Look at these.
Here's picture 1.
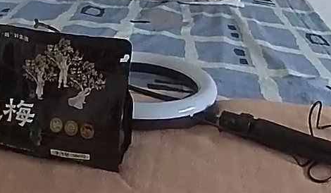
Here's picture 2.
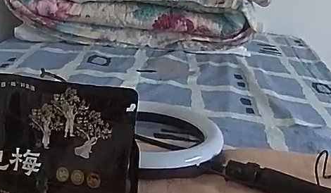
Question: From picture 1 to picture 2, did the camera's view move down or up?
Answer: Up

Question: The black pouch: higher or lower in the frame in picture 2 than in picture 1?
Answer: Lower

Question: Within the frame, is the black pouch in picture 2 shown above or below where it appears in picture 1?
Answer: Below

